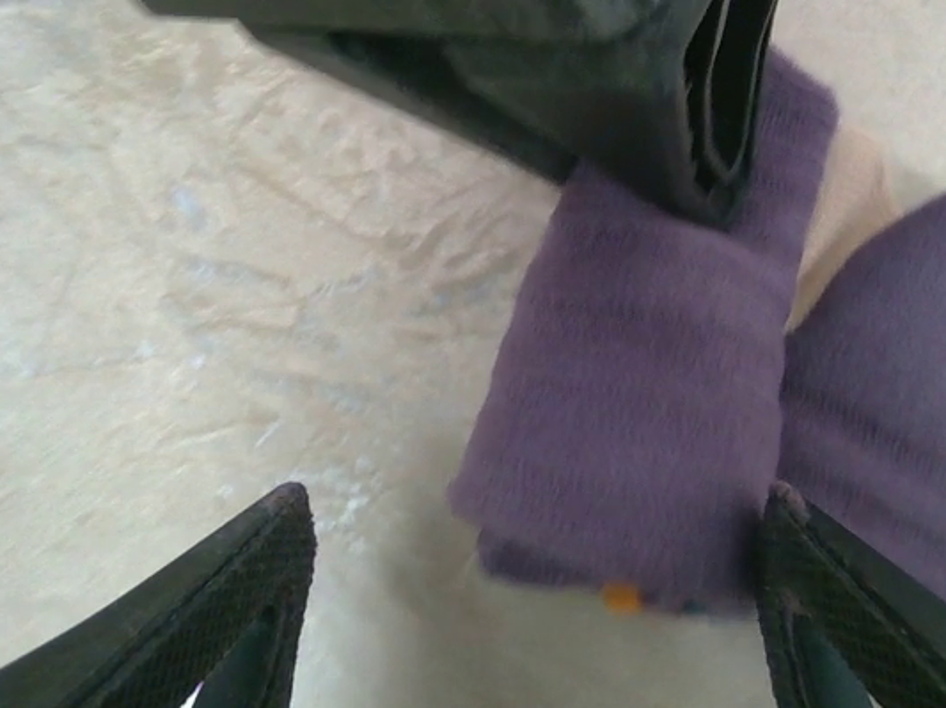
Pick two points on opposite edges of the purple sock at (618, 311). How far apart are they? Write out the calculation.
Actual size ≈ 4.3 cm
Endpoints: (520, 291), (784, 347)
Size in pixels = √((784 − 520)² + (347 − 291)²) = 270 px
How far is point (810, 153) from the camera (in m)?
0.13
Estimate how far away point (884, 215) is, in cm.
15.0
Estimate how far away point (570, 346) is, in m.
0.10
